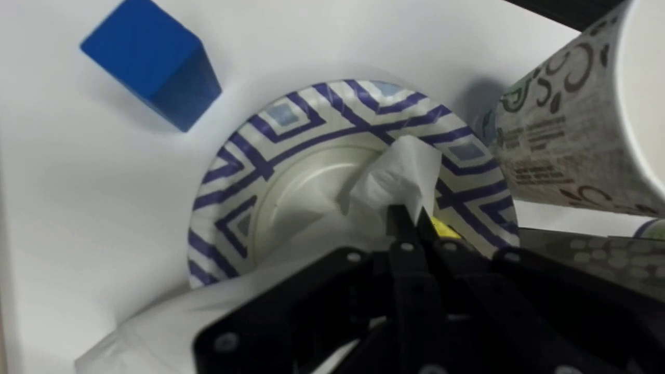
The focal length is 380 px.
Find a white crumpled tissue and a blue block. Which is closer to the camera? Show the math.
White crumpled tissue: at (392, 178), depth: about 17.3 cm
Blue block: at (151, 57), depth: about 14.0 cm
Depths: 14.0 < 17.3
Answer: blue block
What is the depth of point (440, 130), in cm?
18.9
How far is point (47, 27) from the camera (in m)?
0.20
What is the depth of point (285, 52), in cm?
21.3
